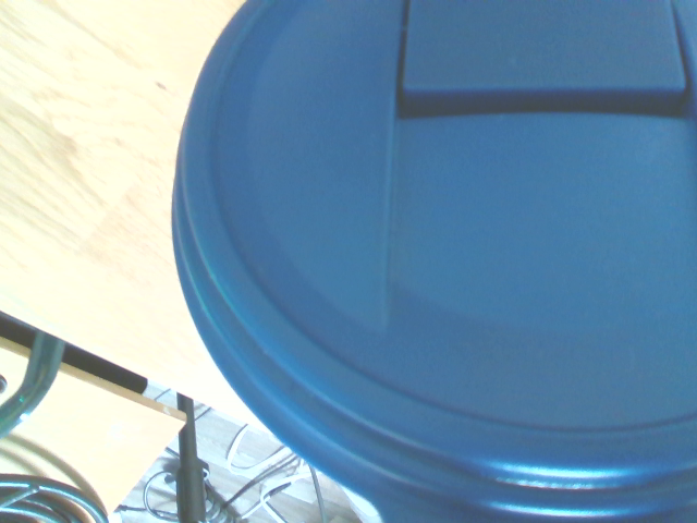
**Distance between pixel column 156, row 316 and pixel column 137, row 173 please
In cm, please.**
Around 8.9 cm

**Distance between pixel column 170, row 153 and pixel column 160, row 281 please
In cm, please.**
Around 7.7 cm

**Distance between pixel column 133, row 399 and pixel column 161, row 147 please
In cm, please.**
Around 35.7 cm

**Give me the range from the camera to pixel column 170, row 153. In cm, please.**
Around 33.3 cm

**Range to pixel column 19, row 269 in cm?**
Around 34.5 cm

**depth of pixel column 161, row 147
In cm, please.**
Around 33.0 cm

